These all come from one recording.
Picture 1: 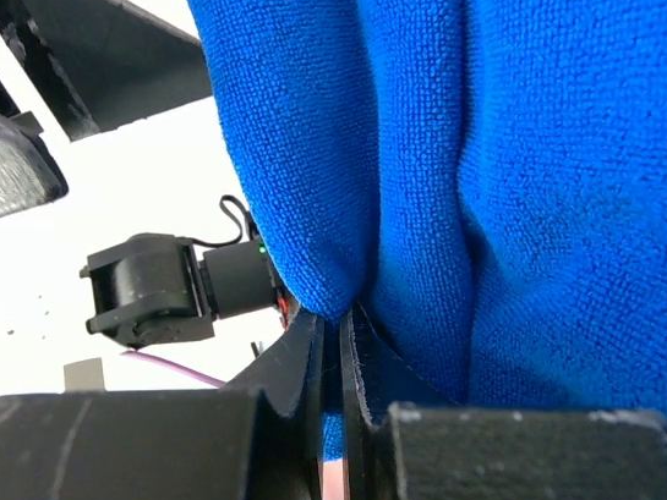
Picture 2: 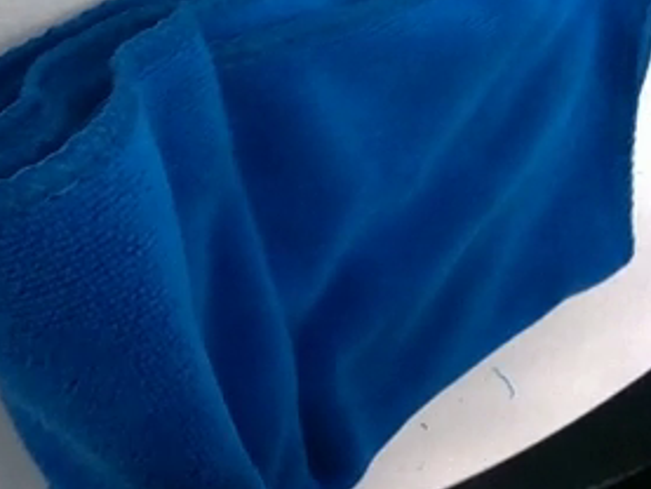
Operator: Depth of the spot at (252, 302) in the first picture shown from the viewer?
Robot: 40.9 centimetres
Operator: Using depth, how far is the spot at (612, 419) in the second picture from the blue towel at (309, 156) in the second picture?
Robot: 9.2 centimetres
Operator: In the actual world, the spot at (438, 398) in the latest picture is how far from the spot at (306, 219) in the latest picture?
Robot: 12.0 centimetres
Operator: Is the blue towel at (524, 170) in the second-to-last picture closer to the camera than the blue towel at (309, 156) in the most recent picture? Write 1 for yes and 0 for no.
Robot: 1
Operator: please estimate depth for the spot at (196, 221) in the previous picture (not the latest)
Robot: 72.3 centimetres
